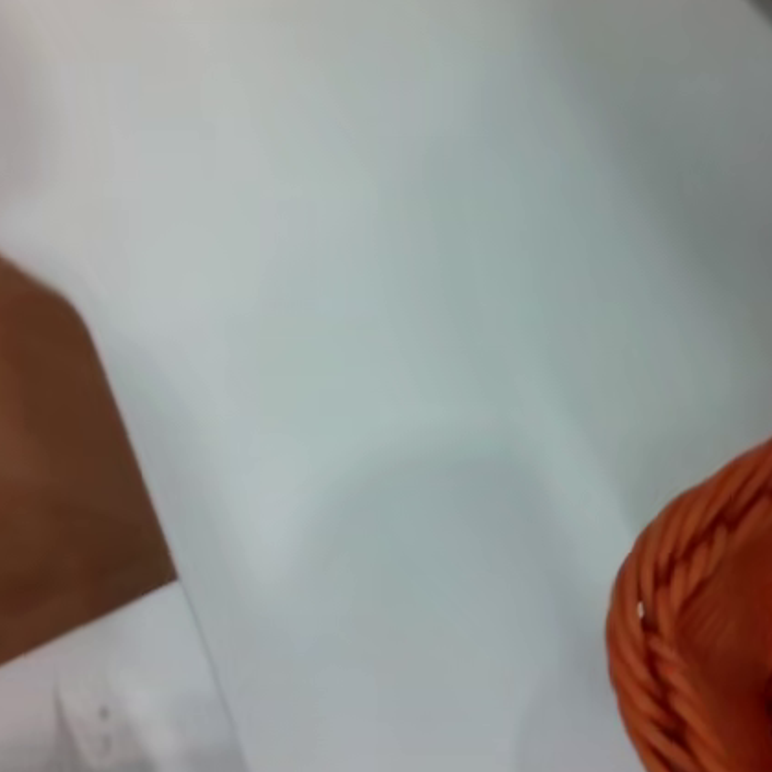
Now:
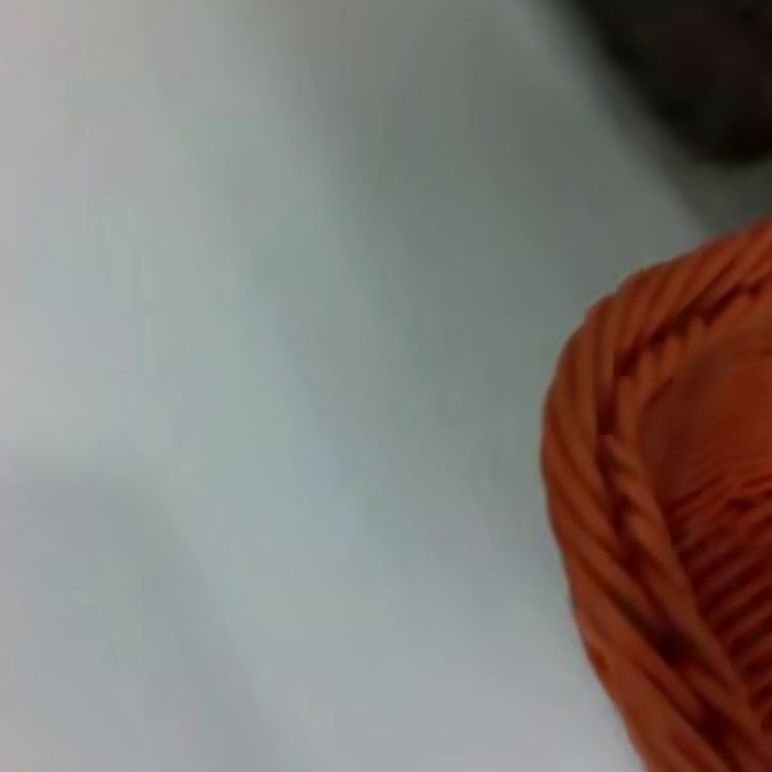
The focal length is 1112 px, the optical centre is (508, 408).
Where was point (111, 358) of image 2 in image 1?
[487, 375]
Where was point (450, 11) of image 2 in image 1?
[744, 83]
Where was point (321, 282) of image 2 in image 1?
[644, 310]
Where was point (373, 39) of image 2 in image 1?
[680, 112]
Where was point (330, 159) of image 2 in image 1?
[649, 211]
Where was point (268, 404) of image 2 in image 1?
[606, 407]
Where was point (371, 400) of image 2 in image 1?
[689, 402]
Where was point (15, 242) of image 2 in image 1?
[416, 291]
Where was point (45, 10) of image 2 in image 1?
[430, 116]
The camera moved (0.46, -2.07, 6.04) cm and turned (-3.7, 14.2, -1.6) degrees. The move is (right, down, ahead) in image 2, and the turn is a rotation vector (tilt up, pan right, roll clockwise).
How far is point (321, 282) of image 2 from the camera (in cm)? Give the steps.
Match in image 1: (644, 310)
Lens distortion: small
Without the rotation = (644, 310) rotated by (3.7, -14.2, 1.6) degrees = (371, 237)
Parallax in x = 371 − 321 = 50 px
Pixels from centre = 371 − 508 = -137 px
Depth = (focal length × move right − pixels from centre × move ahead) ÷ parallax = (1112 × 0.46 − (-137) × 6.04) ÷ 50 = (511.52 − (-827.48)) ÷ 50 = 1339 ÷ 50 = 26.8 cm
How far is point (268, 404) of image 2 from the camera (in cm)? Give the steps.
Match in image 1: (606, 407)
Lens distortion: small
Without the rotation = (606, 407) rotated by (3.7, -14.2, 1.6) degrees = (329, 333)
Parallax in y = 333 − 404 = -71 px
Pixels from centre = 333 − 408 = -75 px
Depth = (focal length × move down − pixels from centre × move ahead) ÷ parallax = (1112 × (-2.07) − (-75) × 6.04) ÷ (-71) = (-2301.84 − (-453)) ÷ (-71) = -1848.84 ÷ (-71) = 26.0 cm
